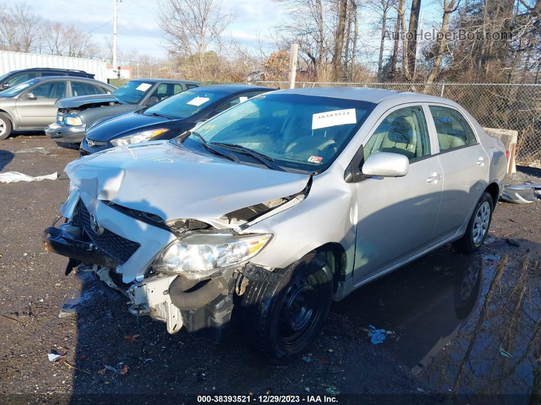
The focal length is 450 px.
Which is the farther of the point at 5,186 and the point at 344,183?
the point at 5,186

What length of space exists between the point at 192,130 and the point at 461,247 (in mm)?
3382

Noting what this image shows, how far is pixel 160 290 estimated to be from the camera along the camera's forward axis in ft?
8.41

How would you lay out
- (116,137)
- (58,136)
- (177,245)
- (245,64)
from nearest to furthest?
(177,245)
(116,137)
(58,136)
(245,64)

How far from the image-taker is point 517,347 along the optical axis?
3.50 metres

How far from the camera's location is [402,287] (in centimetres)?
443

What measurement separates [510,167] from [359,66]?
1326cm

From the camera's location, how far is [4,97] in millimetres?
11242

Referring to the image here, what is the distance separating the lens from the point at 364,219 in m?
3.32

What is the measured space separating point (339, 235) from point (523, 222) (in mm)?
5003

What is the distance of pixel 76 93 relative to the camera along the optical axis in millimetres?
12125

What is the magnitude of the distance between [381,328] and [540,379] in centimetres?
113

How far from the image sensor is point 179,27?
85.6 feet

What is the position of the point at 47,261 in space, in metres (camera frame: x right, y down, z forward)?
(-2.22, 0.59, 4.44)

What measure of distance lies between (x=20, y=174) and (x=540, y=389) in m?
7.64

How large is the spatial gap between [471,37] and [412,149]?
12.8 meters

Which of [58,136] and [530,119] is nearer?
[58,136]

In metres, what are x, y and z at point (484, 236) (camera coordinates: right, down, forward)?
(2.64, 0.42, 5.50)

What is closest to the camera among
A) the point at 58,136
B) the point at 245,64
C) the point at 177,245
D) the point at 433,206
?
the point at 177,245

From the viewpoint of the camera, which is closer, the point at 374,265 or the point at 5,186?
the point at 374,265

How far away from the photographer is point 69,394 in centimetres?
270

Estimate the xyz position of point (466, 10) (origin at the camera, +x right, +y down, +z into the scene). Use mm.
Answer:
(6740, -6591, 15344)

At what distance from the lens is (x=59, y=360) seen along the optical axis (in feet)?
9.84
